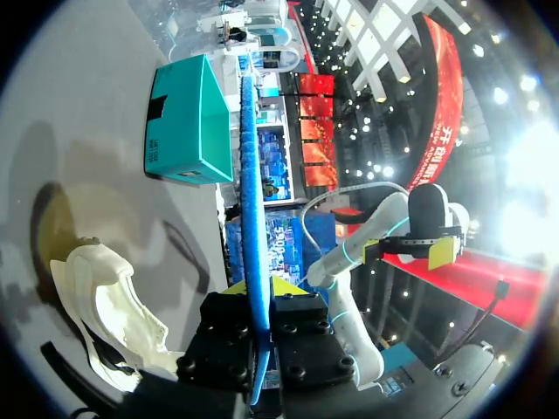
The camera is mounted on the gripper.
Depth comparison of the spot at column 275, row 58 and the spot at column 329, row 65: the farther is the spot at column 329, row 65.
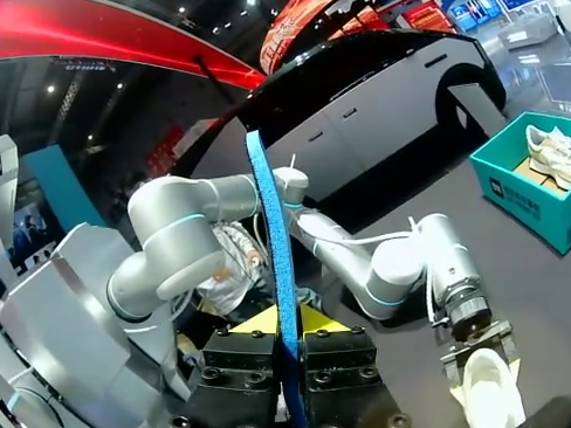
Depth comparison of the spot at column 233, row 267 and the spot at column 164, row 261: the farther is the spot at column 233, row 267.
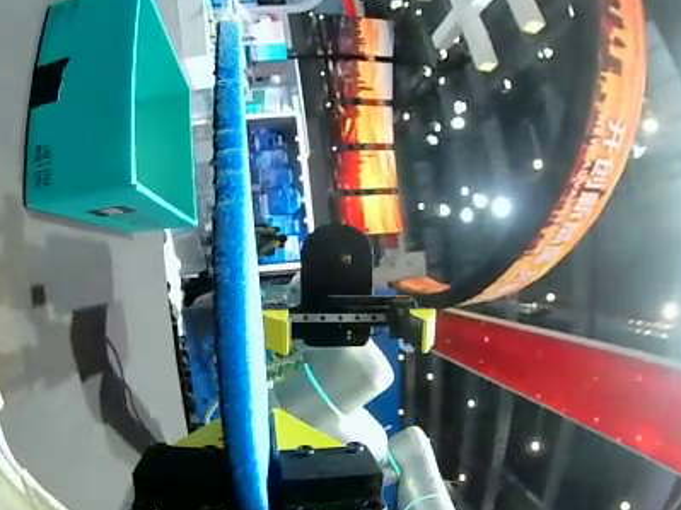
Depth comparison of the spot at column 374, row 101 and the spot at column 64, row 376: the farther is the spot at column 374, row 101.
